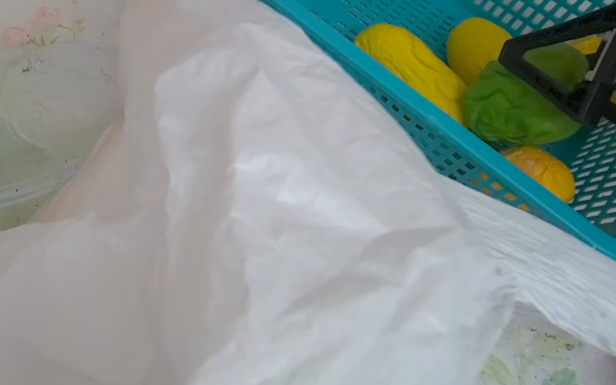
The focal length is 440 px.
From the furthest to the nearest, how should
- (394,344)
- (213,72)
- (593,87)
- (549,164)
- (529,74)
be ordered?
(549,164), (529,74), (593,87), (213,72), (394,344)

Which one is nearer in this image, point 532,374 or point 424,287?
point 424,287

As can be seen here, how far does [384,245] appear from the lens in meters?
0.09

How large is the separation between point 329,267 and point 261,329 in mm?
17

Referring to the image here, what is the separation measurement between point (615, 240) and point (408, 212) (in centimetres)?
28.2

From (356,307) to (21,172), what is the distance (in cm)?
35.8

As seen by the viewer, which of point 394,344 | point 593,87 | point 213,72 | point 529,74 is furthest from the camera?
point 529,74

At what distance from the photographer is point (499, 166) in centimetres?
32.4

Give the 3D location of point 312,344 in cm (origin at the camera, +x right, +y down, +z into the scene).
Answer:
(0.0, 2.2, 6.9)

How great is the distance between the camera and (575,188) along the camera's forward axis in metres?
0.44

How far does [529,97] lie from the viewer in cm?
36.1

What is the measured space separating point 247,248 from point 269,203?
0.035ft

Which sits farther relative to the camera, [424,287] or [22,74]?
[22,74]

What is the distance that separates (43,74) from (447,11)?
0.42 m

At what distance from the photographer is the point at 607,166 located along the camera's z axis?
43.0 centimetres

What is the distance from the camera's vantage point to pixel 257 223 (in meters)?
0.08

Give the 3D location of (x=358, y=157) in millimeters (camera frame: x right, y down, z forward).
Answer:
(9, -7, 100)

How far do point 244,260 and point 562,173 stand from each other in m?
0.38

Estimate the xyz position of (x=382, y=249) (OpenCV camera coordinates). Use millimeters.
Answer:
(12, 9, 85)

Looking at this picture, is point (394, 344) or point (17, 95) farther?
point (17, 95)

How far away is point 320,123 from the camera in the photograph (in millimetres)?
103

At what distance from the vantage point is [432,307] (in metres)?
0.09

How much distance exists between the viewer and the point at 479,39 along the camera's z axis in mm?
447
